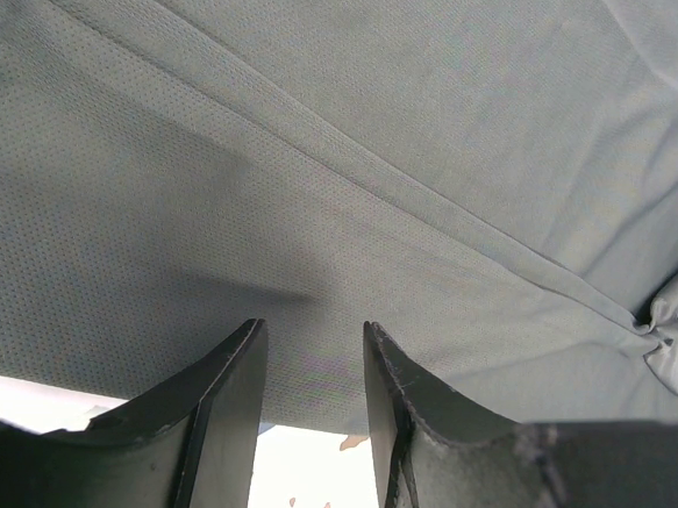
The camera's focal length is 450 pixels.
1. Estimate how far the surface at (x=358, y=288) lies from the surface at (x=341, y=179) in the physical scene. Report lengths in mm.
Roughly 44 mm
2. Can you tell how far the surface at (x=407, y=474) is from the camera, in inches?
Roughly 2.5 in
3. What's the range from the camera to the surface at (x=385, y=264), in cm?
Roughly 18.3 cm
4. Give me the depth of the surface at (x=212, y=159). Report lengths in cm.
Roughly 14.1 cm
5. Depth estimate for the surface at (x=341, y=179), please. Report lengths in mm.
Roughly 165 mm
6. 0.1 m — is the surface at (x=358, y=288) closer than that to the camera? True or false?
False
